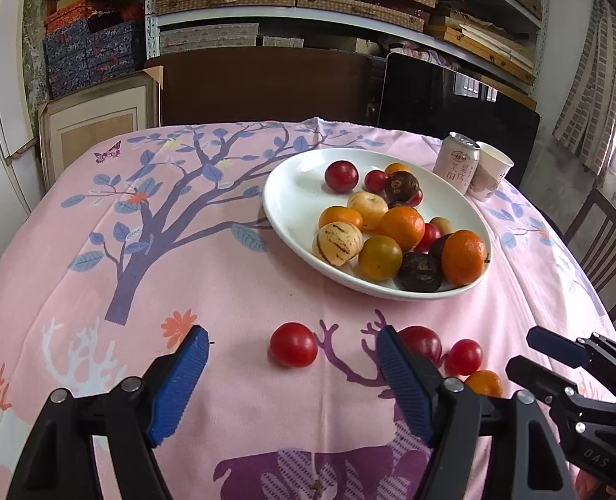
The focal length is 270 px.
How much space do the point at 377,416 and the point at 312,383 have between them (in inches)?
1.98

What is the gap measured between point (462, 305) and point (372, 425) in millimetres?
146

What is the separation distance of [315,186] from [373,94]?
89.3cm

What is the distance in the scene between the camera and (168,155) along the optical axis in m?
0.364

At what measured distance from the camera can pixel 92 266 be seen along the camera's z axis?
206 millimetres

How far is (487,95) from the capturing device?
880 mm

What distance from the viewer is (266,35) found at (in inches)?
33.84

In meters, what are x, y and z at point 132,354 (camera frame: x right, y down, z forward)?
(-0.127, 0.076, 0.158)

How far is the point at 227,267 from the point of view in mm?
227

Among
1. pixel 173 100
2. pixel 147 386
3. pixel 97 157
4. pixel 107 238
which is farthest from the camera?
pixel 173 100

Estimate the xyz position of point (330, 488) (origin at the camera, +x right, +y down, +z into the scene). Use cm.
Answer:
(1.6, 14.1, 11.6)

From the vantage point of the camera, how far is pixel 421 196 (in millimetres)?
311

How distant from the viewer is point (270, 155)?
0.394m

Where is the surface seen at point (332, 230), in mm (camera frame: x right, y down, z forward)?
(18, -15, 207)

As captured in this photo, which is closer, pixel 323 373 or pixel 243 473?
pixel 243 473

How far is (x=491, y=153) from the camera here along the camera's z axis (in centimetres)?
36.4

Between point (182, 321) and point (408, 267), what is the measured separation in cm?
18.6

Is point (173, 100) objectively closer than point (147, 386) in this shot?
No

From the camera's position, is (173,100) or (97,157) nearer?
(97,157)

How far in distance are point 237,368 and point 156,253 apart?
13.8 cm

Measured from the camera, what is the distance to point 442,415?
0.206ft

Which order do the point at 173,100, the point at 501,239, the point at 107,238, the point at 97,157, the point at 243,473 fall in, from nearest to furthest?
the point at 243,473 → the point at 107,238 → the point at 501,239 → the point at 97,157 → the point at 173,100

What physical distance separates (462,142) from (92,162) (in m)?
0.602
